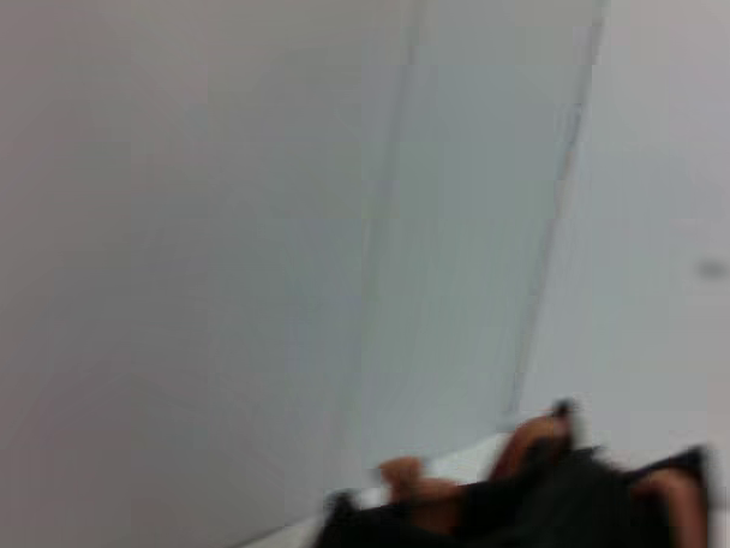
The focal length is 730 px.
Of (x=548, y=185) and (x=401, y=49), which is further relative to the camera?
(x=548, y=185)

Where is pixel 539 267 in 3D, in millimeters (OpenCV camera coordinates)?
(220, -8, 926)

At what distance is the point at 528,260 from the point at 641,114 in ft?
0.739

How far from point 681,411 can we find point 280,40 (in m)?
0.678

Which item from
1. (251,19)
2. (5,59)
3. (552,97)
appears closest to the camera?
(5,59)

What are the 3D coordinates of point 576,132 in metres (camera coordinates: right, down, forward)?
(0.269, -0.179, 0.941)

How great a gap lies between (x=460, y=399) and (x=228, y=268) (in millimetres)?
410

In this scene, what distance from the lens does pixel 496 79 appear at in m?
0.757

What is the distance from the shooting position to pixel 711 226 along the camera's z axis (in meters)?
0.876

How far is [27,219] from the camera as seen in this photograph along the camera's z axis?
41.4cm

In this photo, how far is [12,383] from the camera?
16.89 inches

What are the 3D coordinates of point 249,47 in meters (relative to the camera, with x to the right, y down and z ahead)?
(-0.080, -0.156, 0.506)

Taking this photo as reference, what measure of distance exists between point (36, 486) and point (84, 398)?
59 mm

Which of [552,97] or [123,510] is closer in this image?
[123,510]

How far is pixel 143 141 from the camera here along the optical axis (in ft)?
1.501

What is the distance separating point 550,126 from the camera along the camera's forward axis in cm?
85.8

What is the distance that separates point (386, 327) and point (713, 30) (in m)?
0.520

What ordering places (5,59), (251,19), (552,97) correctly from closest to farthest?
(5,59) → (251,19) → (552,97)

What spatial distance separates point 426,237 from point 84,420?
37.8cm

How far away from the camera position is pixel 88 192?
0.438 metres

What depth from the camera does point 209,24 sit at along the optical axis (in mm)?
476

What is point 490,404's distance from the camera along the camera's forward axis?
0.908 metres

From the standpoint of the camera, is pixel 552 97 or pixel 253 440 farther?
pixel 552 97
